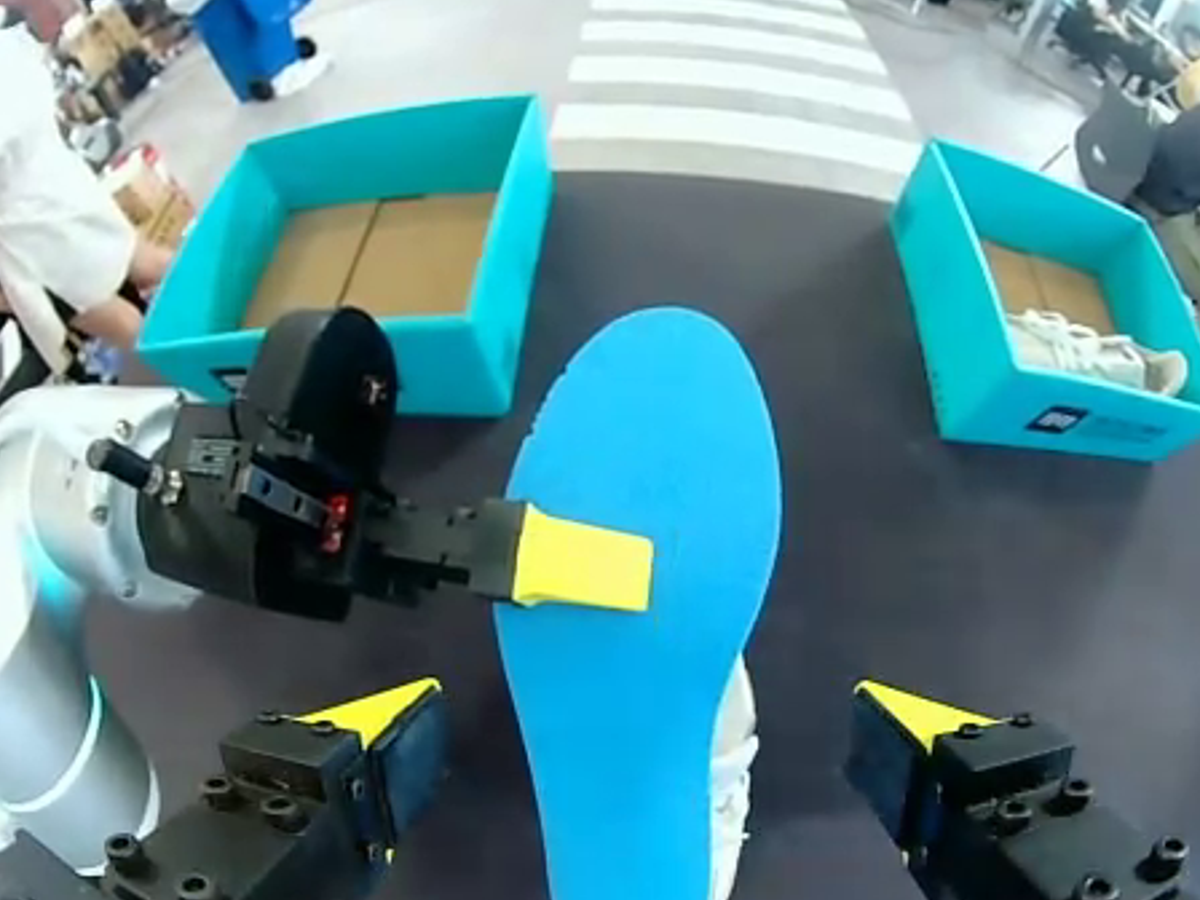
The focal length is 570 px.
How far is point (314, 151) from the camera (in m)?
0.478
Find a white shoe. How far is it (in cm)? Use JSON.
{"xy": [737, 713], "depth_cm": 31.3}
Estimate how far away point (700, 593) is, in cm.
16.8
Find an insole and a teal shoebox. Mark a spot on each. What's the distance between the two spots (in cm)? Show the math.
Insole: at (649, 443), depth ~ 18.3 cm
Teal shoebox: at (400, 215), depth ~ 56.1 cm
Gap in the image plane ~ 42.2 cm
Depth gap = 56.1 - 18.3 = 37.8 cm
Total distance = sqrt(gap in the image plane**2 + depth gap**2) = sqrt(42.2**2 + 37.8**2) = 56.7 cm
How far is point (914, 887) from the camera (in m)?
0.364
